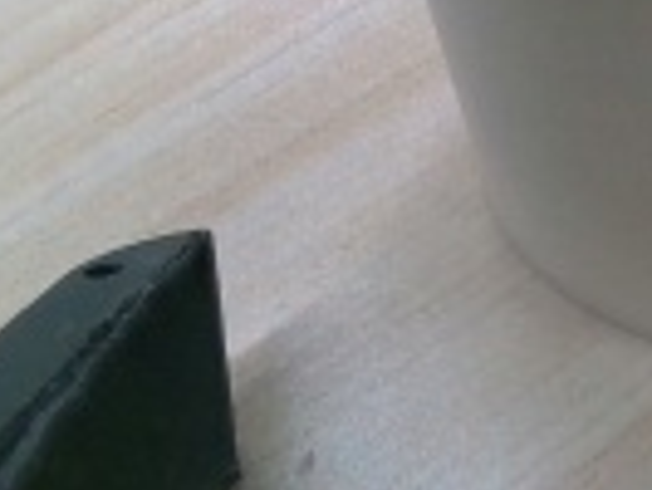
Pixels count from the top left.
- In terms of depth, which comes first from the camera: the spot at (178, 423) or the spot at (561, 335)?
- the spot at (178, 423)
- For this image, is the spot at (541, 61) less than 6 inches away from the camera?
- yes
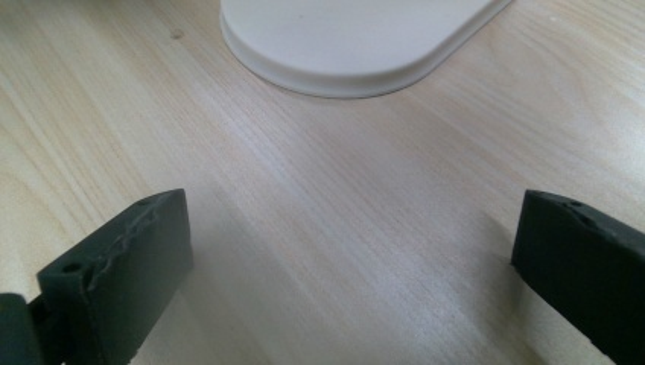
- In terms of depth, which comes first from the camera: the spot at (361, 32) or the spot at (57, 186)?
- the spot at (57, 186)
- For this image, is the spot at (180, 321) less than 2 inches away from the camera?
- no
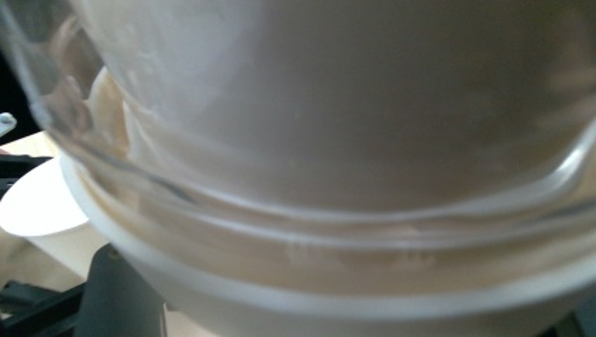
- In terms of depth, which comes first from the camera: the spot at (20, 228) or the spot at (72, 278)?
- the spot at (20, 228)
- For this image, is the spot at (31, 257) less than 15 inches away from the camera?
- yes
